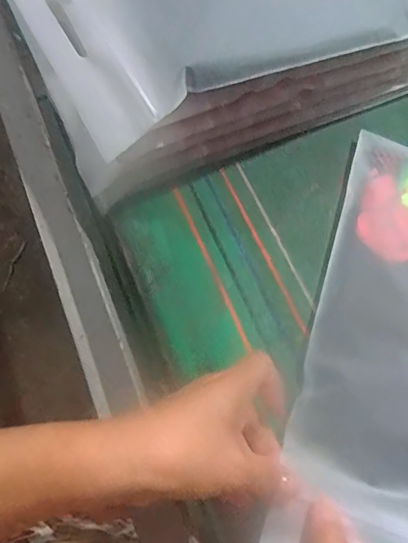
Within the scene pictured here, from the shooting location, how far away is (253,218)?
1.351ft

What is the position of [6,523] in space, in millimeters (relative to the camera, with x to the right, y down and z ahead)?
(-98, 124, 251)

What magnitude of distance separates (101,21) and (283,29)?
14.3 cm

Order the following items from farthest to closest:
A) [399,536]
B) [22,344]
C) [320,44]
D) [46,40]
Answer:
1. [22,344]
2. [46,40]
3. [320,44]
4. [399,536]

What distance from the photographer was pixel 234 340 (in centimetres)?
38.1

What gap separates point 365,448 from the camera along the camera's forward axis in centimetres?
32.7

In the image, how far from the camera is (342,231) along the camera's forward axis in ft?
1.327

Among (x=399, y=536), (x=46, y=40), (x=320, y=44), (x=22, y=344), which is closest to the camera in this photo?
(x=399, y=536)

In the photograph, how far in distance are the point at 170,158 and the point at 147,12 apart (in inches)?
4.41

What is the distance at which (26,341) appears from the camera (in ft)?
4.089

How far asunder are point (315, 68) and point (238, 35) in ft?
0.249

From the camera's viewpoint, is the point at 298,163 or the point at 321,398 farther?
the point at 298,163

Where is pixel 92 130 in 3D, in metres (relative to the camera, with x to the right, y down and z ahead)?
(-0.086, -0.108, 0.366)

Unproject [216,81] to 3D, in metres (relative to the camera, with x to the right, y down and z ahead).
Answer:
(0.009, -0.138, 0.340)

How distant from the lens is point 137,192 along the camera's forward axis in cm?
41.6

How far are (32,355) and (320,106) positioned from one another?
101.3cm

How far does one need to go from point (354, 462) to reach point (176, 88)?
0.922ft

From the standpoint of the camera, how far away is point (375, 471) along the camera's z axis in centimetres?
32.5

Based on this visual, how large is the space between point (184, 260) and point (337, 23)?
23.2 centimetres

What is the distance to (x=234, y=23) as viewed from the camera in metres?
0.351

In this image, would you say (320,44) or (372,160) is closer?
(320,44)

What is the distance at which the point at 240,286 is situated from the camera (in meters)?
0.397

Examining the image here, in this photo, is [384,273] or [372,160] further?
[372,160]
